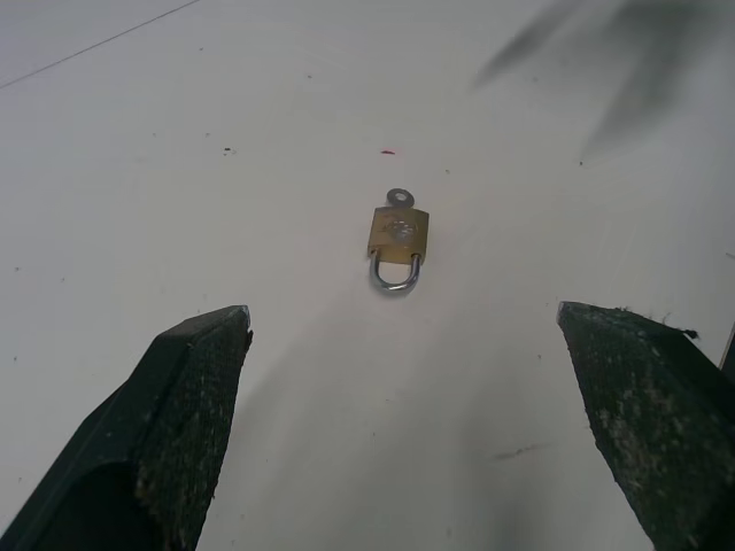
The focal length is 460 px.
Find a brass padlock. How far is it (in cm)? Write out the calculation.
Location: (399, 230)
Opposite edges: (370, 237), (427, 244)
Span in pixels = sqrt((427 - 370)^2 + (244 - 237)^2) = 57 px
Real span: about 2.2 cm
Distance from the camera = focal length * real span / span in pixels = 460 * 2.2 / 57 = 17.8 cm
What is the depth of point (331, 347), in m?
0.16
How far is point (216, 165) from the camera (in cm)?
21.3
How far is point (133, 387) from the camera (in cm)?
6.5
